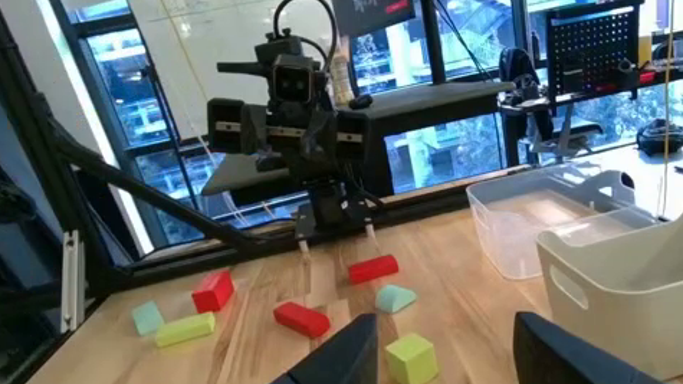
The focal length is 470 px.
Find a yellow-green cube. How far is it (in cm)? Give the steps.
Location: (409, 351)
Endpoints: (399, 340), (425, 381)
Apparent size = √((425 − 399)² + (381 − 340)²) = 49 px
True size ≈ 3.9 cm
Distance from the camera = focal length × true size / apparent size = 470 × 3.9 / 49 = 37.4 cm
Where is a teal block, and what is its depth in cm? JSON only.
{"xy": [393, 298], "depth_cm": 50.8}
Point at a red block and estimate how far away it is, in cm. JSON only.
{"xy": [294, 315], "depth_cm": 50.7}
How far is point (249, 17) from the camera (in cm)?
288.6
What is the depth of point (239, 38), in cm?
291.6
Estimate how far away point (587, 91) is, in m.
2.46
